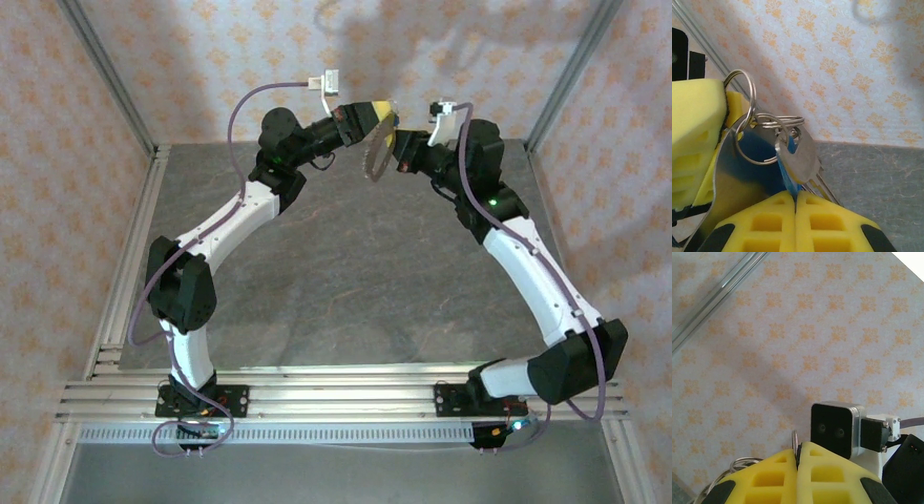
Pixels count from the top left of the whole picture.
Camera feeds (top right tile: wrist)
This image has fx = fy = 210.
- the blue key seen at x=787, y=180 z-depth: 83 millimeters
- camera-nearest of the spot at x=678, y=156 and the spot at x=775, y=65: the spot at x=678, y=156
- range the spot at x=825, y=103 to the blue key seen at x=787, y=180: 573 millimeters
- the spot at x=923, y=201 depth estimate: 444 millimeters
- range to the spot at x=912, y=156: 540 millimeters
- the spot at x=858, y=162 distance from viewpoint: 618 millimeters
